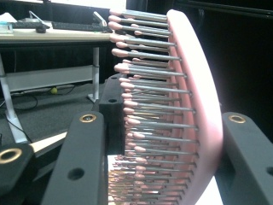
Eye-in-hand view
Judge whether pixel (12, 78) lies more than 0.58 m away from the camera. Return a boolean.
true
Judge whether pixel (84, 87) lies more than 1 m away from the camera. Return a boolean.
true
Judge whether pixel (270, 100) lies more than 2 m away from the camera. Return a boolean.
false
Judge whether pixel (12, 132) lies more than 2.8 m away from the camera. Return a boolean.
false
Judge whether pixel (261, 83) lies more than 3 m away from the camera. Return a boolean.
false
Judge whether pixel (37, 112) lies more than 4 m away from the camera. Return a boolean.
false
